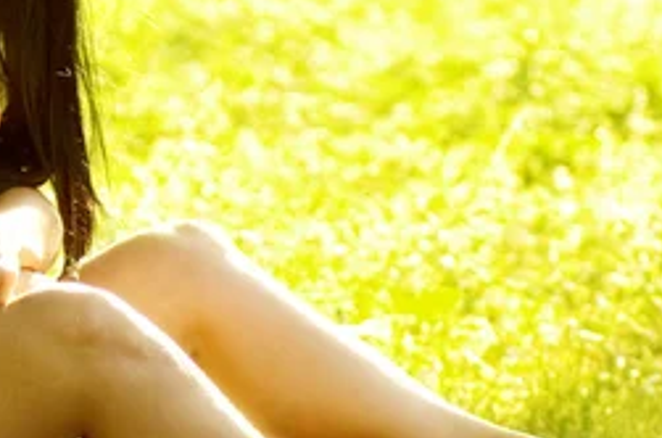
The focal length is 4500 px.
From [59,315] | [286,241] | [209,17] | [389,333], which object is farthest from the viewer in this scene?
[209,17]

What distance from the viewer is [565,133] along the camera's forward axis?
15167 mm

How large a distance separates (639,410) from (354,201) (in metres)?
3.78

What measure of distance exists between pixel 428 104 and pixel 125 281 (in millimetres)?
9666

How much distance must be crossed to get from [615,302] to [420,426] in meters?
3.59

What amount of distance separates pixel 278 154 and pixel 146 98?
230 cm

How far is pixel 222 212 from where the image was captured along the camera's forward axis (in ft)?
39.2

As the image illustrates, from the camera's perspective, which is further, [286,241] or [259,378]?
[286,241]

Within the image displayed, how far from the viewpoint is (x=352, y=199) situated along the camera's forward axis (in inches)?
509

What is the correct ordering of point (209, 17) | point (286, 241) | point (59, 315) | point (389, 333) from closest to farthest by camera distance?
1. point (59, 315)
2. point (389, 333)
3. point (286, 241)
4. point (209, 17)

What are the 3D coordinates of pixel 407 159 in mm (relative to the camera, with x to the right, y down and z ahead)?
(243, -188, 14291)

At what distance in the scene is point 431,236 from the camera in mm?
11372

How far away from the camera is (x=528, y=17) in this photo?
20.5 m

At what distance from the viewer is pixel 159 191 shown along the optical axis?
480 inches

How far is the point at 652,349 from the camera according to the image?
1002 cm

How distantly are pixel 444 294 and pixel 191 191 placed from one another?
6.93 ft

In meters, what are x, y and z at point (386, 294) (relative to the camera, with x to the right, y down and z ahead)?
(0.13, 0.17, 10.38)

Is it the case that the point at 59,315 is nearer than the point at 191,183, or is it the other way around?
the point at 59,315

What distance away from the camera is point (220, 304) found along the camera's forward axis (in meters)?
7.00

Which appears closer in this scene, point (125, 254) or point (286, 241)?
point (125, 254)

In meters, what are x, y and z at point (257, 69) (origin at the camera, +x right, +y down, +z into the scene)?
(-0.30, -0.60, 18.17)

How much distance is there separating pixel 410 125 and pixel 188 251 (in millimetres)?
8769

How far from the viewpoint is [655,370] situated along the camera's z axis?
31.7 ft
